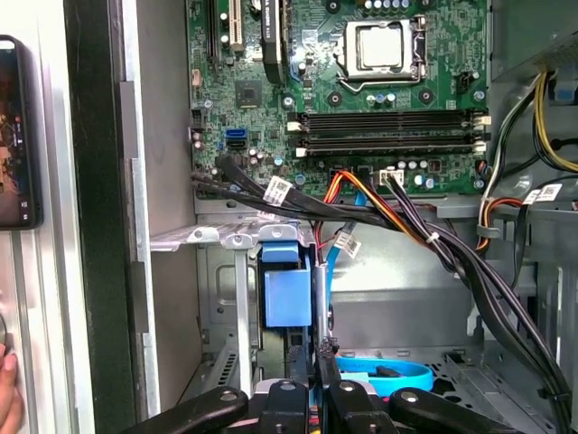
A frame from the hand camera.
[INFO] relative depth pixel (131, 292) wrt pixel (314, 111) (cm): -14.3
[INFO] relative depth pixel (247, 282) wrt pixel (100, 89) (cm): 2.4
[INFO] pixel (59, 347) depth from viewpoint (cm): 33.5
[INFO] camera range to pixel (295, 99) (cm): 29.5
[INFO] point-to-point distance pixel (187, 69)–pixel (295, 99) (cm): 9.4
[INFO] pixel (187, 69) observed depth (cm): 29.6
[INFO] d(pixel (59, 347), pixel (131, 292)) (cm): 25.3
